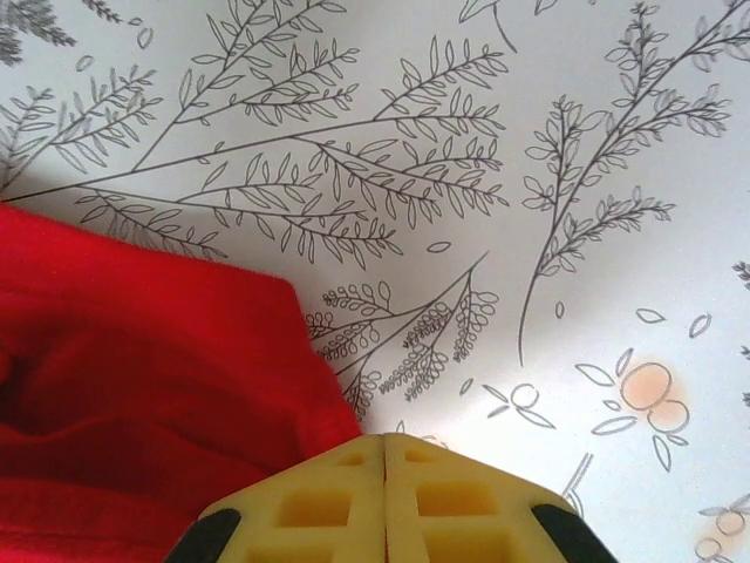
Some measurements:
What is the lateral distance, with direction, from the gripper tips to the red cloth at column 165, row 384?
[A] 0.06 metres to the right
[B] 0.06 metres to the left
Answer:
[B]
